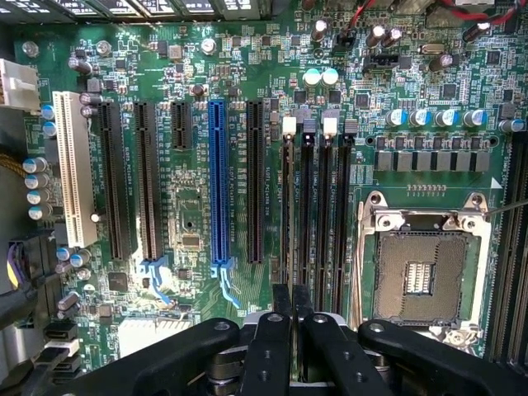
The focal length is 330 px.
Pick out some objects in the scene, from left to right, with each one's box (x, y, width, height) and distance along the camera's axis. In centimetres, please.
- green motherboard: [16, 2, 512, 368]; 18.3 cm
- red cable: [441, 0, 85, 25]; 15.4 cm

